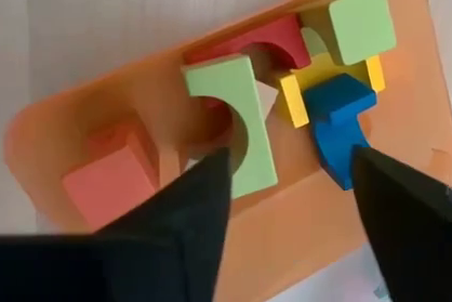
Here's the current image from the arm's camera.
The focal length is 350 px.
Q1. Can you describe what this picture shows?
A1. Seen from above between two dark gripper fingers, an orange container holds several colored toy blocks, some of them with curved cutouts.

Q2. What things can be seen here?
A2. An orange container, red, green, yellow and blue blocks, and two dark gripper fingers.

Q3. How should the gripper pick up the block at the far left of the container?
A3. Close the fingers on two opposite flat sides of the block, then lift it straight up.

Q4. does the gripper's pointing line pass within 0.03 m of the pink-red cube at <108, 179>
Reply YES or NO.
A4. NO

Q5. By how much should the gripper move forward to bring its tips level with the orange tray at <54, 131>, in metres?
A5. 0.078 m

